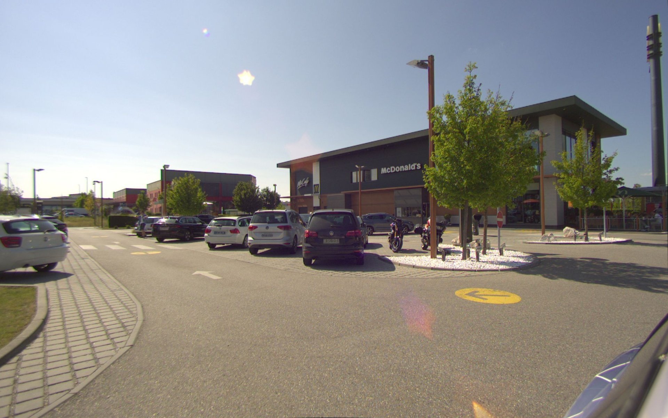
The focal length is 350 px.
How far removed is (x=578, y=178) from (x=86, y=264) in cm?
1913

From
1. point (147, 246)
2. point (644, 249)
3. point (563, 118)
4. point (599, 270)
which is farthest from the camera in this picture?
point (563, 118)

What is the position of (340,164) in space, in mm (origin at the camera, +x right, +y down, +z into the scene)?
(1482, -5158, 46254)

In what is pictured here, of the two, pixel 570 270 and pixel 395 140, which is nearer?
pixel 570 270

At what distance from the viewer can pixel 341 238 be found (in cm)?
923

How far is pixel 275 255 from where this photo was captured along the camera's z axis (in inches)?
485

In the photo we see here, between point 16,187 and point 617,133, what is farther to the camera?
point 16,187

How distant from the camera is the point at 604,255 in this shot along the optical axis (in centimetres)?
1076

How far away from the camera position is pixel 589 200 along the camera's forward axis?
15486 mm

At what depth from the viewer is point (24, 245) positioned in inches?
310

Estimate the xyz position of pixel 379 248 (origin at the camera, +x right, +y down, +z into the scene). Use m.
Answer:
(2.06, 1.72, 14.12)

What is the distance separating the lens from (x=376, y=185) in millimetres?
41253

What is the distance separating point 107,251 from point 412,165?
29550 mm

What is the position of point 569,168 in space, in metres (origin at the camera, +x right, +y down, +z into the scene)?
(11.25, -1.64, 16.23)

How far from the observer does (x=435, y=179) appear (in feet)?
30.8

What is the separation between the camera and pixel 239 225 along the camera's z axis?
15.3 m

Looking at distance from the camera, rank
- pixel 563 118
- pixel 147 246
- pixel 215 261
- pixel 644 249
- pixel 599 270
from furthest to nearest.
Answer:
pixel 563 118, pixel 147 246, pixel 644 249, pixel 215 261, pixel 599 270

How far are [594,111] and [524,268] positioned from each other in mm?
25973

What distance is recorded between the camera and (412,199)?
35.9 m

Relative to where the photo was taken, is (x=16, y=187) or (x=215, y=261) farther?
(x=16, y=187)

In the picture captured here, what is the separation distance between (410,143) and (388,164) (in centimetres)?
367

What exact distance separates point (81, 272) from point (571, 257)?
13.7 metres

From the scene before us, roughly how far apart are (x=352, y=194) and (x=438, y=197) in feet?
113
